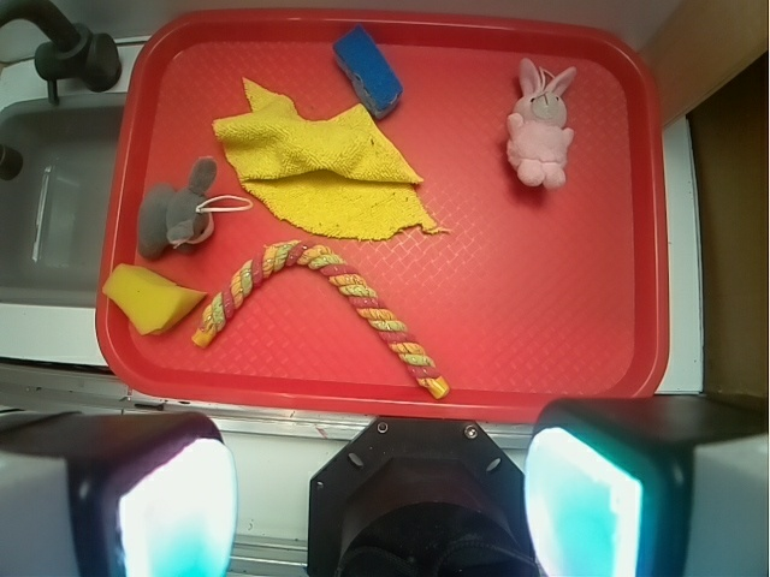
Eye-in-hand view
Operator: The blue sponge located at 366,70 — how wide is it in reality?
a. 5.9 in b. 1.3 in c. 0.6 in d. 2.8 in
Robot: b
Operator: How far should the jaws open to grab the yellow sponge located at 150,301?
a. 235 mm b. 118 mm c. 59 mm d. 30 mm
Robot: c
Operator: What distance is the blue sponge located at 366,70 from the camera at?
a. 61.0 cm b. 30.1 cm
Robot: b
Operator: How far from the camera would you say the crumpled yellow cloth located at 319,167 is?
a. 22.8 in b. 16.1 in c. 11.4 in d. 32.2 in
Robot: c
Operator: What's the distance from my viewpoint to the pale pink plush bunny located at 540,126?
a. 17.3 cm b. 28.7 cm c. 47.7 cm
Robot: b
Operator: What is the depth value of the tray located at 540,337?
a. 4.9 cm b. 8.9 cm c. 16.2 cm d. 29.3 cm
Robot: d
